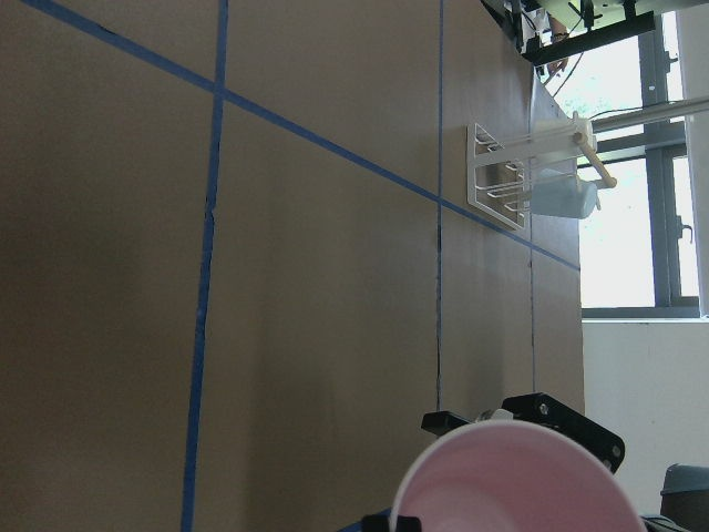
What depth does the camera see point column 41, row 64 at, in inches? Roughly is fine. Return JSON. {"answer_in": 12}
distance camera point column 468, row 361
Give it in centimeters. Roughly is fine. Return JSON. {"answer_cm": 78}
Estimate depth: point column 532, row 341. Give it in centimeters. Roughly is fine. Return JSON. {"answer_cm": 103}
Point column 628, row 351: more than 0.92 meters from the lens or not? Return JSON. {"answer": true}
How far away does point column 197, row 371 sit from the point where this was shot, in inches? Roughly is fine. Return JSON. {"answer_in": 16}
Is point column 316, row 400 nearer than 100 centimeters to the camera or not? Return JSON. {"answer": true}
